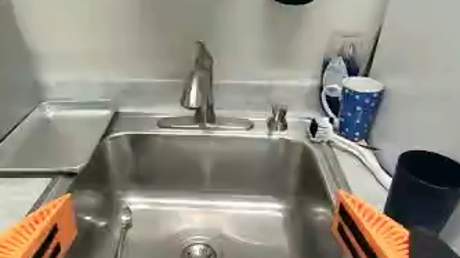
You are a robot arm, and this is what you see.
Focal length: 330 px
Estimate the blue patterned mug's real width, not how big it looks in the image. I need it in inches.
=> 3.0 inches.
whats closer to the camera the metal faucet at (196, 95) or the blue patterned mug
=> The metal faucet.
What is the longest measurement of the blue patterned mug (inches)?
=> 5.8 inches.
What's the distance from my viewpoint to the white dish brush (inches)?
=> 30.8 inches.
